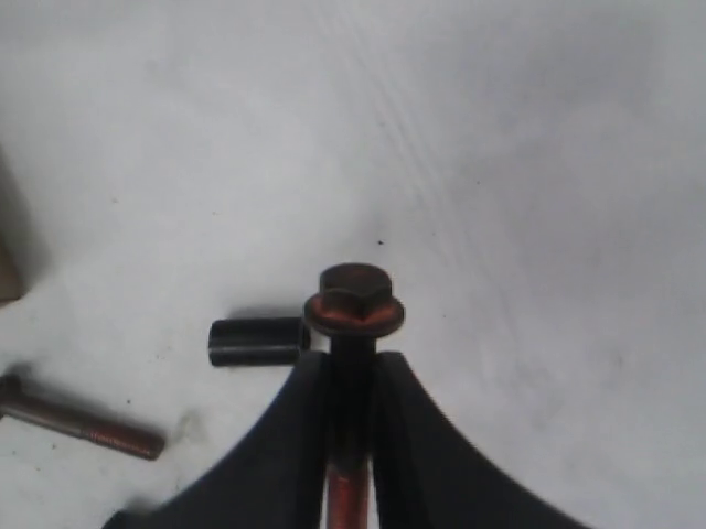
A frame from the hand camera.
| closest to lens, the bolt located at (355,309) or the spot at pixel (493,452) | the bolt located at (355,309) |
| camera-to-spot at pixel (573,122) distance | 7 inches |
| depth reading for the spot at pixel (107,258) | 8 inches |
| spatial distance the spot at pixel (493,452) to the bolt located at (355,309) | 5 inches |
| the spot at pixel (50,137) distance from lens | 8 inches |
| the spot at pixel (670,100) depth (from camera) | 7 inches |
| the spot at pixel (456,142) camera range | 7 inches |
